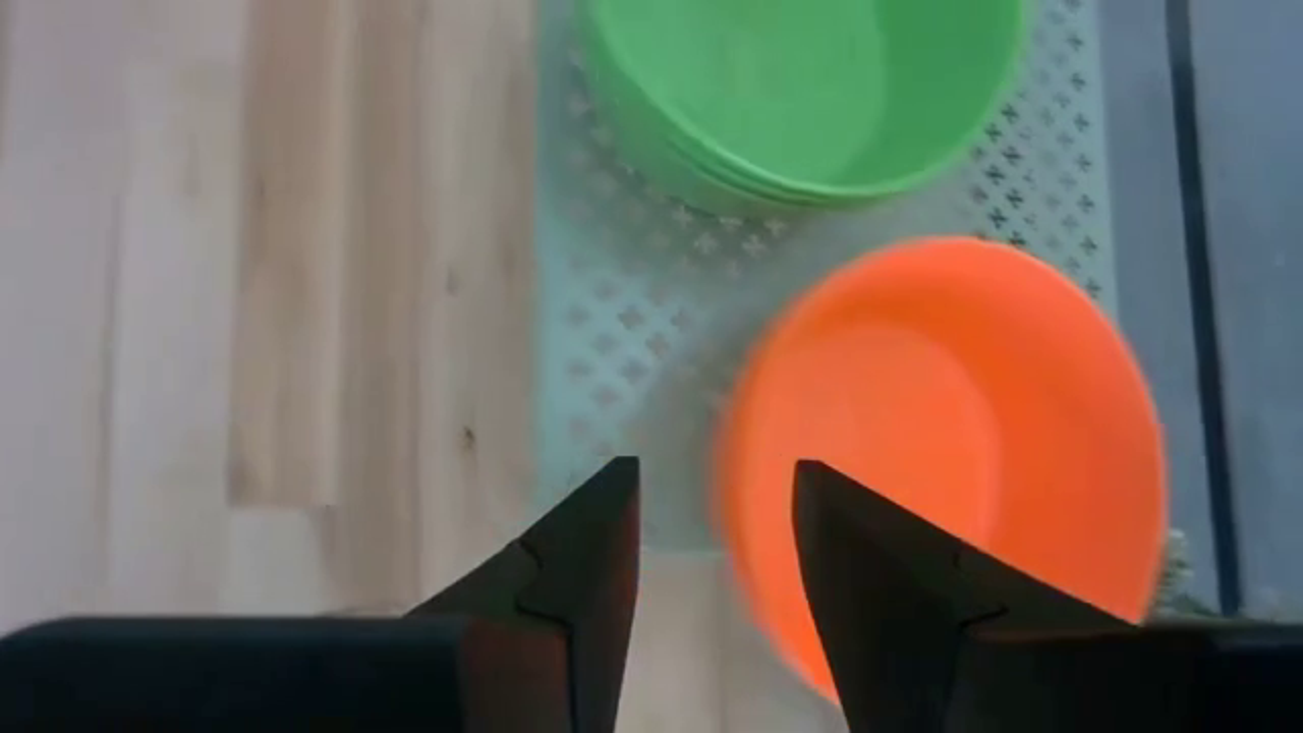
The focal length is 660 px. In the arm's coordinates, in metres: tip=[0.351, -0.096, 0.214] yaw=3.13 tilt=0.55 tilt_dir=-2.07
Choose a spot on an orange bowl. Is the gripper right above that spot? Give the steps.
Orange bowl: pixel (943, 377)
Going straight down, the gripper lands at: (544, 463)
Offset right in the picture ~ 0.106 m
Offset up in the picture ~ 0.029 m
Picture right, in the arm's axes = (cos(yaw), sin(yaw)) = (cos(3.13), sin(3.13)) = (-1.000, 0.012)
Picture up, in the arm's axes = (-sin(yaw), cos(yaw)) = (-0.012, -1.000)
Move = offset right * picture right + offset up * picture up = 0.106 * (-1.000, 0.012) + 0.029 * (-0.012, -1.000) = (-0.106, -0.028) m
New position = tip + move = (0.351, -0.096) + (-0.106, -0.028) = (0.245, -0.124) m
Distance to move = sqrt((-0.106)**2 + (-0.028)**2) = 0.110 m
Lined up (within 0.02 m)? 0.110 >= 0.02, so no
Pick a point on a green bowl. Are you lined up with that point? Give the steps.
Green bowl: pixel (817, 100)
Going straight down, the gripper lands at: (544, 463)
Offset right in the picture ~ 0.064 m
Offset up in the picture ~ 0.116 m
Picture right, in the arm's axes = (cos(yaw), sin(yaw)) = (cos(3.13), sin(3.13)) = (-1.000, 0.012)
Picture up, in the arm's axes = (-sin(yaw), cos(yaw)) = (-0.012, -1.000)
Move = offset right * picture right + offset up * picture up = 0.064 * (-1.000, 0.012) + 0.116 * (-0.012, -1.000) = (-0.065, -0.115) m
New position = tip + move = (0.351, -0.096) + (-0.065, -0.115) = (0.286, -0.211) m
Distance to move = sqrt((-0.065)**2 + (-0.115)**2) = 0.132 m
Lined up (within 0.02 m)? 0.132 >= 0.02, so no
